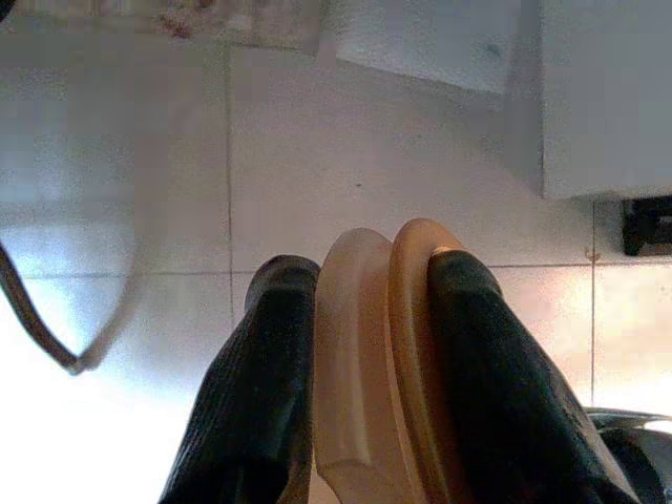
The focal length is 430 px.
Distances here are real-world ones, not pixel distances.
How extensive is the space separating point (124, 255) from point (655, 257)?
85.8 cm

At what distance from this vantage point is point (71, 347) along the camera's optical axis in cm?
58.1

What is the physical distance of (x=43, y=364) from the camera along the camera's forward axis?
0.577 metres

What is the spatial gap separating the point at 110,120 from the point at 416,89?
445mm

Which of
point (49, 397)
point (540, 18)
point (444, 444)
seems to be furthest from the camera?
point (540, 18)

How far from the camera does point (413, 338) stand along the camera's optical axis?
0.072 m

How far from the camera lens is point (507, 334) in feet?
0.208

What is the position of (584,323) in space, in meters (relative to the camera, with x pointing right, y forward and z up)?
(0.405, 0.716, -0.121)

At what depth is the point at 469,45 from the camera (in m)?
0.662

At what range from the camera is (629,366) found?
0.730m

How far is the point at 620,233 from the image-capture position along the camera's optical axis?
2.375 ft

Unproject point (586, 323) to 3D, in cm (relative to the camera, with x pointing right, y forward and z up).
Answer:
(40.9, 71.7, -12.1)

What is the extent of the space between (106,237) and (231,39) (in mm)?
333

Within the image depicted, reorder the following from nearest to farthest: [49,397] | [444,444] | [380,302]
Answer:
[444,444]
[380,302]
[49,397]

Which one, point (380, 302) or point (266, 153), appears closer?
point (380, 302)

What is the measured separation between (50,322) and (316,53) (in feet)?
1.754

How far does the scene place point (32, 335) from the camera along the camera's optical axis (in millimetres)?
509

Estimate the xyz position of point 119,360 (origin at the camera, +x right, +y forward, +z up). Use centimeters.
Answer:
(-31.4, 59.1, -15.2)

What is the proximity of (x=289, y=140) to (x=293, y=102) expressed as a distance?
2.21 inches

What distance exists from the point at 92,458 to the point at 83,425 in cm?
4.8

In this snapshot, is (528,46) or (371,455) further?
(528,46)

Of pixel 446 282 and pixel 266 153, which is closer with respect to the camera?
pixel 446 282

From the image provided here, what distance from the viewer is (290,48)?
62.1cm
